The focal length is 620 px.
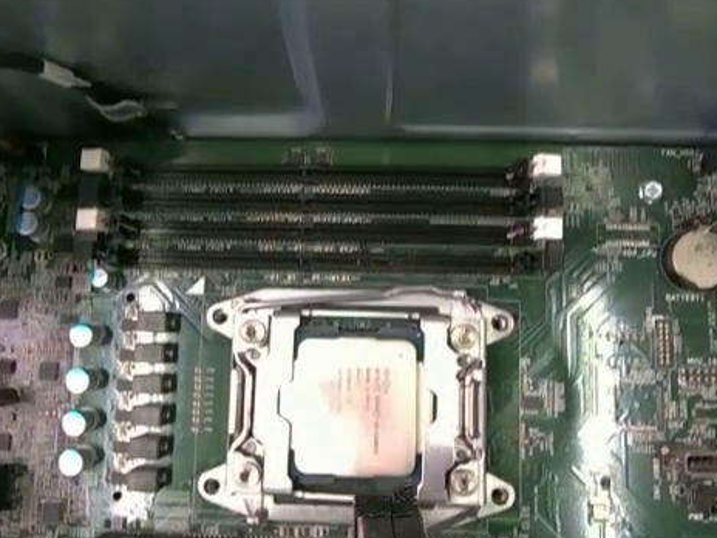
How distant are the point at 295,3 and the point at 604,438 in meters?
0.161

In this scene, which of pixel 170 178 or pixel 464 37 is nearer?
pixel 464 37

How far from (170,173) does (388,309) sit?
0.089m

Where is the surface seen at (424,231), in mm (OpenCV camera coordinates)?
(22, -13, 209)

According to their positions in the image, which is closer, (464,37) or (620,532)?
(464,37)

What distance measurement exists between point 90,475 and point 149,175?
0.103 meters

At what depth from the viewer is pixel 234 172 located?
8.37 inches

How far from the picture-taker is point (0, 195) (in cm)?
21.6

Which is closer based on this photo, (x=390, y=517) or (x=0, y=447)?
(x=390, y=517)

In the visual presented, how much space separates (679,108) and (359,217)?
106mm

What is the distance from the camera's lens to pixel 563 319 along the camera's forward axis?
205 millimetres

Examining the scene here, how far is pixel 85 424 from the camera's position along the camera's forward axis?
0.195m

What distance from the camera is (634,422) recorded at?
20.0 cm

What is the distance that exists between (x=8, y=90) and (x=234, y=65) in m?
0.071

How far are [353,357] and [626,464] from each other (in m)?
0.096

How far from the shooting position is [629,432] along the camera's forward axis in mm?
200

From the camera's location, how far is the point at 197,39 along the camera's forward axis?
0.157m

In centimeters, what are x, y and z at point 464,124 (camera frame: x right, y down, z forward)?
(3.5, -4.8, 20.6)

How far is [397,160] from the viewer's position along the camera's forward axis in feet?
0.701

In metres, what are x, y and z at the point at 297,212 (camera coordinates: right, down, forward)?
(-0.021, -0.019, 0.211)

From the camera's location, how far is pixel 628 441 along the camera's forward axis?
199 millimetres
